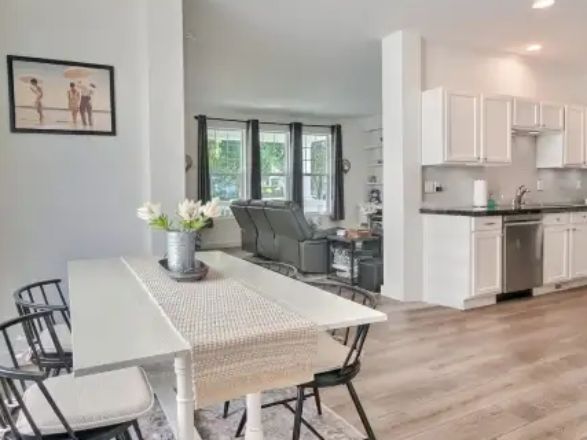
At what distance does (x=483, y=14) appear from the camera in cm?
388

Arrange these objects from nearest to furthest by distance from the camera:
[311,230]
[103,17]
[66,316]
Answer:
[66,316]
[103,17]
[311,230]

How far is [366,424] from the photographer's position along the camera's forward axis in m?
1.79

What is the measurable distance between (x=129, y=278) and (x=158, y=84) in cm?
162

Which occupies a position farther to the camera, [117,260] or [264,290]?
[117,260]

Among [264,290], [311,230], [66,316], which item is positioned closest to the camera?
[264,290]

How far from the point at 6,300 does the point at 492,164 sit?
4660 millimetres

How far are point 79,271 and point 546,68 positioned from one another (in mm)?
5859

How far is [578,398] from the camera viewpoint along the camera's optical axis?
2.59 m

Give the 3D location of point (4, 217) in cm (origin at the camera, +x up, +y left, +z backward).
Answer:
(1, 189, -264)

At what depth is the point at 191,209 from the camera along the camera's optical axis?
1.95 metres

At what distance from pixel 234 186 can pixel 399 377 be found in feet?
20.1

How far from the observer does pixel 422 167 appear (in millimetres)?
4581

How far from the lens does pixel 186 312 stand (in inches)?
58.2

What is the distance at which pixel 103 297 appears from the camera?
5.52ft

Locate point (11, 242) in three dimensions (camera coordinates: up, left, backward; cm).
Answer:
(-15, 186, -268)

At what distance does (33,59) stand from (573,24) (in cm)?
472

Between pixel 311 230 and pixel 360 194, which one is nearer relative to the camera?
pixel 311 230

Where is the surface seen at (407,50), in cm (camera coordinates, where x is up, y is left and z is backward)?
(169, -112, -428)

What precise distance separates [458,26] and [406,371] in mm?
3208

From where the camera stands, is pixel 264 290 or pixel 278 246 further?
pixel 278 246

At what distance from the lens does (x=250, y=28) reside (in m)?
4.04
